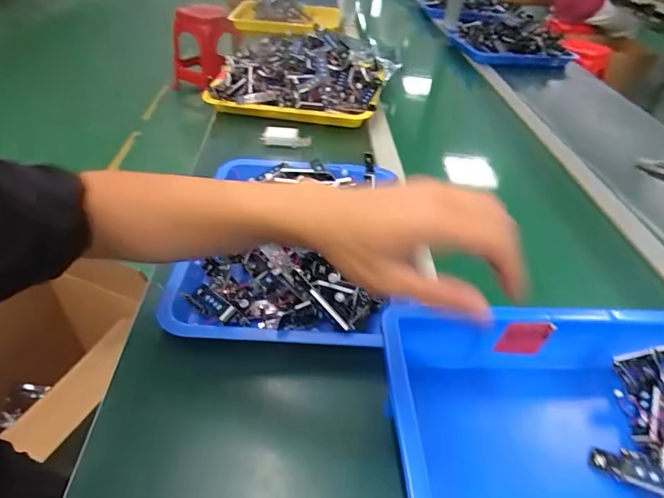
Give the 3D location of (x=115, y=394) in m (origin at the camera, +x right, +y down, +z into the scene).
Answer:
(-0.244, 0.164, 0.485)

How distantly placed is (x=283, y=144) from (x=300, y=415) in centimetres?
46.5

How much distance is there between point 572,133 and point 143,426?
115.4 cm

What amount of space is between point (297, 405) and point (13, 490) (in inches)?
11.86

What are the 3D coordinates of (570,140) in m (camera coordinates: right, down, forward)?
(0.614, -0.280, 1.108)

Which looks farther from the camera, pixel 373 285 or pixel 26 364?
pixel 26 364

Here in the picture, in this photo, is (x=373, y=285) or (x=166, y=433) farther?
(x=166, y=433)

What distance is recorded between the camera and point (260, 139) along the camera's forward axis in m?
0.77

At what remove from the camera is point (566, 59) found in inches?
48.64

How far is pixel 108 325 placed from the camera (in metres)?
0.96

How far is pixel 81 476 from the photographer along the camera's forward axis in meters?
0.47

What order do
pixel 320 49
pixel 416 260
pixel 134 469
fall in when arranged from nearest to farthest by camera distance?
1. pixel 416 260
2. pixel 134 469
3. pixel 320 49

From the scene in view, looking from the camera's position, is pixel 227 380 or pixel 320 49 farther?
pixel 320 49

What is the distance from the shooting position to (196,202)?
33.1 cm

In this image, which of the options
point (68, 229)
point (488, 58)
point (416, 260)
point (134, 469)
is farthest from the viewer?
point (488, 58)

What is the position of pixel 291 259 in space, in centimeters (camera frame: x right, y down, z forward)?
(-4.3, 1.1, 45.7)

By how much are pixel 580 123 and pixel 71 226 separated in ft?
3.88

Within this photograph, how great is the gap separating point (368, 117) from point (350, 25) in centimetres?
89.0

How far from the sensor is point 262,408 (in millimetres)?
502

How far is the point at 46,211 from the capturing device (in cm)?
31.2

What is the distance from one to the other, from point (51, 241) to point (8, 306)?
0.78 meters

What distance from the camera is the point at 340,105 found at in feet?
2.68

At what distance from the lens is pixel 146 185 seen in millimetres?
346
